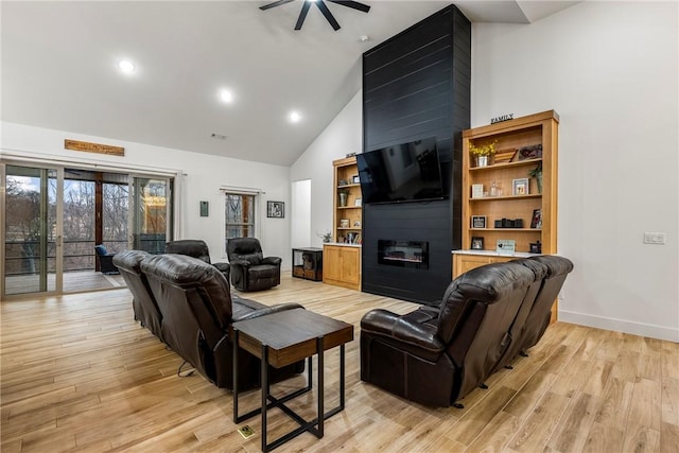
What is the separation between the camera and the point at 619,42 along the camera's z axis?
148 inches

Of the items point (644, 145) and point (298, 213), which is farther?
point (298, 213)

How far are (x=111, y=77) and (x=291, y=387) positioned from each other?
521 cm

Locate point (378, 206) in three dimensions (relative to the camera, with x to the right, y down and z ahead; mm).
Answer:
(666, -347, 5613)

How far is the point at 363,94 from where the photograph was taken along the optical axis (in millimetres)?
5844

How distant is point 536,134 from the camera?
14.4 feet

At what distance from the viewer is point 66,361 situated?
2.92 metres

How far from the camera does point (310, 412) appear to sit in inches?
83.7

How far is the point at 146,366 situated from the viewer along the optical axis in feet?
9.16

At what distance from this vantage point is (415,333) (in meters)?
2.09

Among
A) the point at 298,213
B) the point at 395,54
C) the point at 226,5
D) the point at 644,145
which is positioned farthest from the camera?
the point at 298,213

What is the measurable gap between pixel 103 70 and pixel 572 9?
639 cm

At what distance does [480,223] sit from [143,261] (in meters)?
4.24

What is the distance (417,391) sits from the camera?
2.14m

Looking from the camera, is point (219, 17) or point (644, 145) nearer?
point (644, 145)

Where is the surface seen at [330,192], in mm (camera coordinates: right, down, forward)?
(-204, -768, 7387)

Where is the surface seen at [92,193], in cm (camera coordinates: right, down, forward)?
(-663, -88, 878)

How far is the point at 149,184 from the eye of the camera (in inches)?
259

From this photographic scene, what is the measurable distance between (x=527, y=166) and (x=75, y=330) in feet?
19.6

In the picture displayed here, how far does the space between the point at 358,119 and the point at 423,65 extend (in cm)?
203

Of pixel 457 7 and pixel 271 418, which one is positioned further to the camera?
pixel 457 7

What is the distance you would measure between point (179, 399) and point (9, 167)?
5.52 metres

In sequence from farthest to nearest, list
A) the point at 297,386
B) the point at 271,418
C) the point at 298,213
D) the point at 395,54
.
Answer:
the point at 298,213 > the point at 395,54 > the point at 297,386 > the point at 271,418
